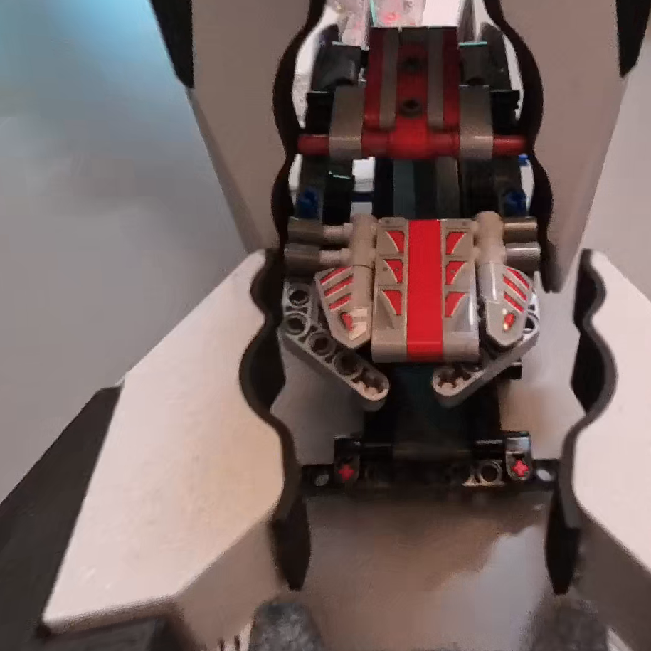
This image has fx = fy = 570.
How far does pixel (x=193, y=98) lie from the point of view of this shot? Roughly is fine. Use a full sentence.
Answer: The image puts pixel (x=193, y=98) at a depth of 137 millimetres.
What depth would a depth sensor at the camera report for pixel (x=168, y=425)? Roughly is fine. Use a full sentence.
Answer: The distance from the camera to pixel (x=168, y=425) is 89 millimetres.
closest to cam between pixel (x=137, y=83) and pixel (x=417, y=132)? Use a full sentence.
Answer: The nearer to the camera, of pixel (x=137, y=83) and pixel (x=417, y=132), is pixel (x=417, y=132).
Distance from camera: which is greater, pixel (x=353, y=494) or pixel (x=343, y=275)? Use a full sentence.
Answer: Checking pixel (x=353, y=494) against pixel (x=343, y=275), the farther from the camera turns out to be pixel (x=353, y=494).
How far is pixel (x=417, y=132) located from pixel (x=353, y=494)? Roughly is fine. Use a full sentence.
Answer: Measured point to point, pixel (x=417, y=132) and pixel (x=353, y=494) are 108 millimetres apart.
what is distance of pixel (x=358, y=390) to the camera
Roughly is fine. Use a full sentence.
Answer: Seen from the camera, pixel (x=358, y=390) lies at a depth of 134 millimetres.
